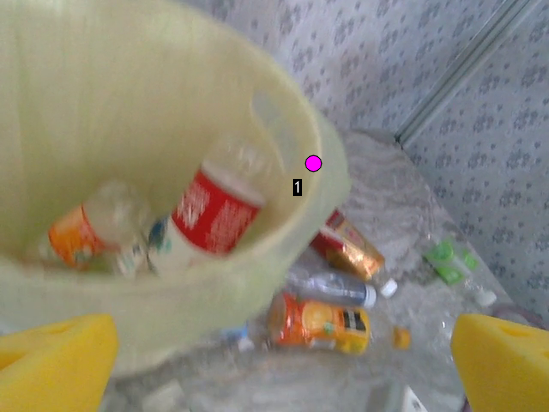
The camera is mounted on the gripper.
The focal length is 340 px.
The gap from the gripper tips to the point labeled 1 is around 153 mm.
